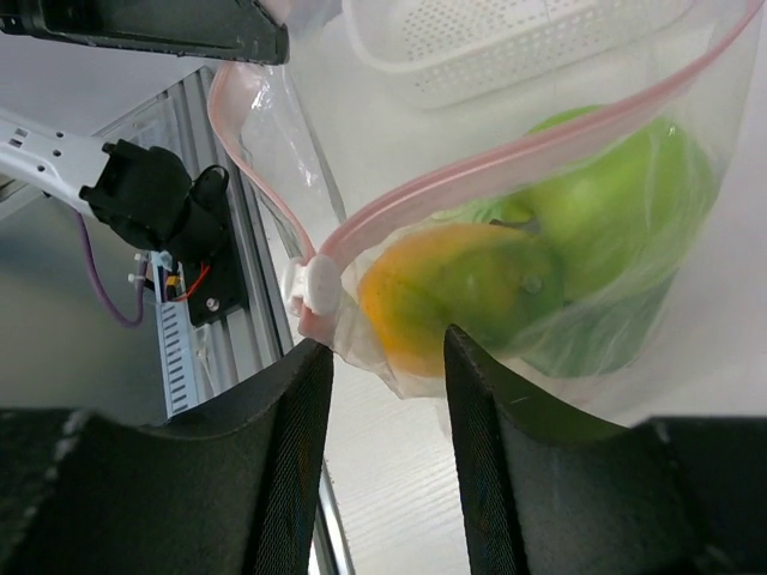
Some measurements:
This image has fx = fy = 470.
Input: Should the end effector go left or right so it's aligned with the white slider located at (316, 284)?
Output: Left.
